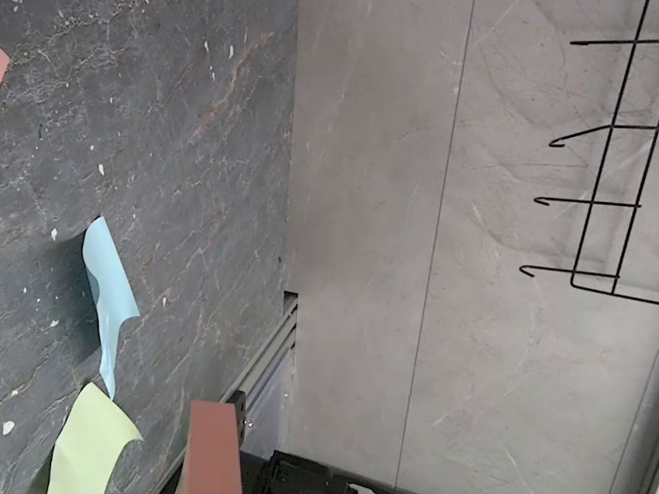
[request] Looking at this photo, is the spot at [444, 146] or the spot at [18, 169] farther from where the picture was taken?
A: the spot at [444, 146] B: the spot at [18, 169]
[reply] A: the spot at [444, 146]
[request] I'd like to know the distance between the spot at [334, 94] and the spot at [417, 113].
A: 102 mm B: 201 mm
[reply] A: 102 mm
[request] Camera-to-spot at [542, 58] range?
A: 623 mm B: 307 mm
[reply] A: 623 mm
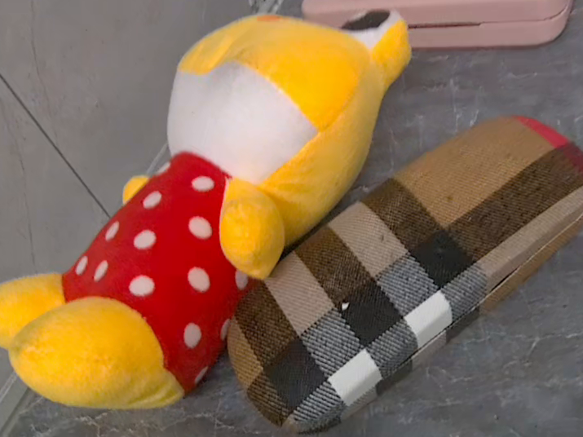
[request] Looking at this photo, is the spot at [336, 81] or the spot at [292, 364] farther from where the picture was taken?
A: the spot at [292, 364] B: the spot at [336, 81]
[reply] B: the spot at [336, 81]
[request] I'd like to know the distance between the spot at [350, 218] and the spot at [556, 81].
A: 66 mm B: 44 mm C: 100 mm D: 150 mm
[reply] D: 150 mm
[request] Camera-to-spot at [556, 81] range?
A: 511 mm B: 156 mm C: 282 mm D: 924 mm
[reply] C: 282 mm
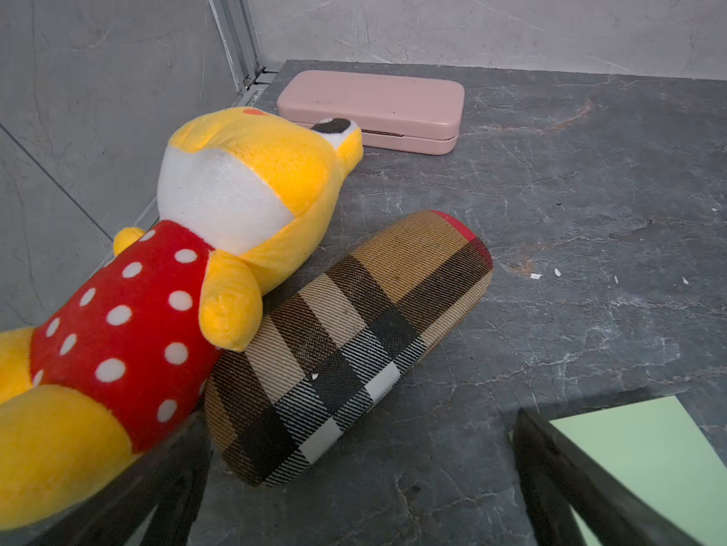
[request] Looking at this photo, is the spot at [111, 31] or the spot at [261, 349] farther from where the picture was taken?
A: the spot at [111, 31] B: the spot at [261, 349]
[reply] A: the spot at [111, 31]
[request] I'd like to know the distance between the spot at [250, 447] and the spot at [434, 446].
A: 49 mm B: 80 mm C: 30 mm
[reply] B: 80 mm
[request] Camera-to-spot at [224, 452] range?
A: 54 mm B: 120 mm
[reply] B: 120 mm
